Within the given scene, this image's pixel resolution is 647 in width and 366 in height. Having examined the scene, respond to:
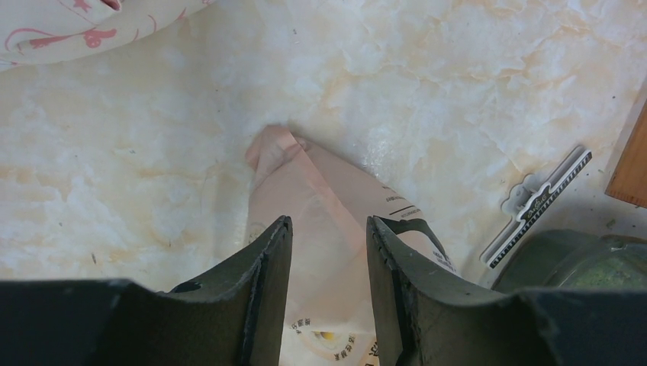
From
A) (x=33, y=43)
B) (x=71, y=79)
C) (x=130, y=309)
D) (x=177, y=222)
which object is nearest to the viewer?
(x=130, y=309)

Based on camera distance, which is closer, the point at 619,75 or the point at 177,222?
the point at 177,222

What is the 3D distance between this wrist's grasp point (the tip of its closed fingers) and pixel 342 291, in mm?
45

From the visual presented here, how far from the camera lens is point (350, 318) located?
6.63 inches

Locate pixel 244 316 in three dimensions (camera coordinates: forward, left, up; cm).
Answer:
(6.3, 1.6, -2.6)

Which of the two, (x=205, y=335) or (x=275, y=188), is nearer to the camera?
(x=205, y=335)

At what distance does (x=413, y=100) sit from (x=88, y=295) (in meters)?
0.266

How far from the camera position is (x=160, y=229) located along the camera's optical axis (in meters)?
0.257

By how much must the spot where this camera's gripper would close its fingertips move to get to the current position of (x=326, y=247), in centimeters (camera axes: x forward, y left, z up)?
(3.4, 0.2, -1.6)

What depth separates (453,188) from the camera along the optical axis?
0.994ft

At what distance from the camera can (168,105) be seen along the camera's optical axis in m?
0.231

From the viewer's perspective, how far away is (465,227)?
0.320 metres

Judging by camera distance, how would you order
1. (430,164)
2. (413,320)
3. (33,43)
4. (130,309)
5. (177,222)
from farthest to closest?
(430,164) → (177,222) → (33,43) → (413,320) → (130,309)

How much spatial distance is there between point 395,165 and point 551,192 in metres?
0.161

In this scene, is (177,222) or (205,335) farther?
(177,222)

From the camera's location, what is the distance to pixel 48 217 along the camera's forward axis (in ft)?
0.776

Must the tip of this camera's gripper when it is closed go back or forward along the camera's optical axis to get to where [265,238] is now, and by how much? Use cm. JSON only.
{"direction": "back", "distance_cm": 3.5}

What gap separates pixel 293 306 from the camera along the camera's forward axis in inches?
7.08

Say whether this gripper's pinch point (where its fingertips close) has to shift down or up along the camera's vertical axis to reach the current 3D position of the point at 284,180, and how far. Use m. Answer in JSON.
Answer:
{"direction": "up", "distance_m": 0.021}

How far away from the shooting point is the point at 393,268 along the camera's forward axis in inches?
3.55

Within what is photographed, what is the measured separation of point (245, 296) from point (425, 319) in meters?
0.034

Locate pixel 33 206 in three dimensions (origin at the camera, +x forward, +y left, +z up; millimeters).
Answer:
(232, 210, -17)

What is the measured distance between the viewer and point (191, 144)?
0.796 feet

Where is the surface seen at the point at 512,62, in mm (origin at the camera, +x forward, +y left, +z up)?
(277, -155, 102)

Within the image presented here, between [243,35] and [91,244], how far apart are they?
194 mm

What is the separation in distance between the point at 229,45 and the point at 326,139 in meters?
0.098

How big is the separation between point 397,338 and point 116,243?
0.249m
